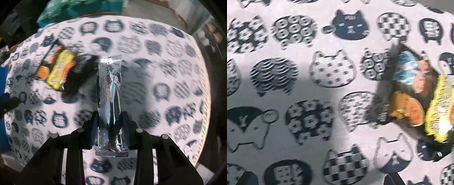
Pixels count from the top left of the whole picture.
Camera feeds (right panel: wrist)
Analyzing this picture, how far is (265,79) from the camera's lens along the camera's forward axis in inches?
6.32

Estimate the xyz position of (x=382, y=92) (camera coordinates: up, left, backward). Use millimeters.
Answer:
(1, -41, -190)

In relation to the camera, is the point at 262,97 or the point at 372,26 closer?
the point at 262,97

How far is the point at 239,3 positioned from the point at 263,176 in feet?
0.534

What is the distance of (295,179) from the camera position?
0.472ft

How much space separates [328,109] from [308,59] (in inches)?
1.90

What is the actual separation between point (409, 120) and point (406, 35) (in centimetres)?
10.5

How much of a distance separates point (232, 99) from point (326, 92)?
0.081 m

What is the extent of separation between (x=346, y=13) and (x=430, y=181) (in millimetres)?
193

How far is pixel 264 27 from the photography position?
0.554 ft

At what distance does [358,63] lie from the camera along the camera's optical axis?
19.0 centimetres

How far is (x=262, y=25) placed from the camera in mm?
168

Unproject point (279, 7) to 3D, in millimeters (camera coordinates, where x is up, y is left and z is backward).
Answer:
(84, 57, -175)

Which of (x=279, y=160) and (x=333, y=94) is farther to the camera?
(x=333, y=94)

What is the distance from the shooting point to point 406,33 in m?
0.211

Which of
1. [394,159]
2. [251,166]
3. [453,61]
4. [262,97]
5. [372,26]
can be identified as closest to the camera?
[251,166]

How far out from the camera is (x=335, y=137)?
0.165 meters

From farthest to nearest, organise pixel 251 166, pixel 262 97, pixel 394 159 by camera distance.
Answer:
pixel 394 159
pixel 262 97
pixel 251 166

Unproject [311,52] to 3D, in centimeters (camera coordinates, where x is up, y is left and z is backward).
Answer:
(3.7, 2.6, -17.9)

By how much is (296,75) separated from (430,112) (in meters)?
0.121

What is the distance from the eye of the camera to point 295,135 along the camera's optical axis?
15.5 centimetres

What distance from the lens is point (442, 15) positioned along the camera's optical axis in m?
0.225

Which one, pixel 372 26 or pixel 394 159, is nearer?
pixel 394 159
